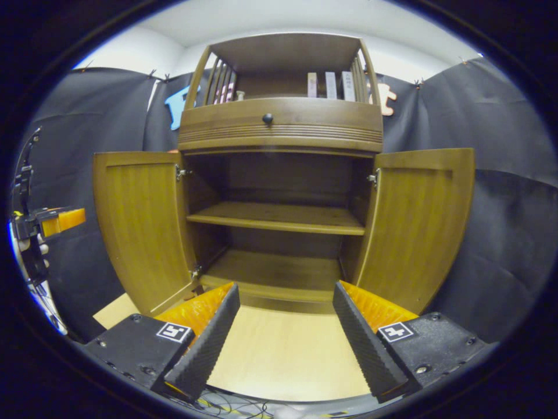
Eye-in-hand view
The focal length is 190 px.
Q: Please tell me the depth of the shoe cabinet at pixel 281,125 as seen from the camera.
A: 40.9 cm from the camera.
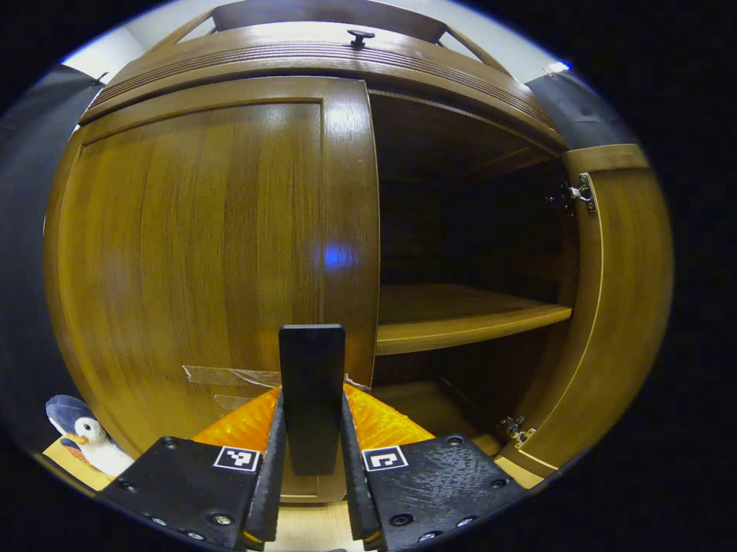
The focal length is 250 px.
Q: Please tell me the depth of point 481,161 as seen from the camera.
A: 28.5 cm from the camera.
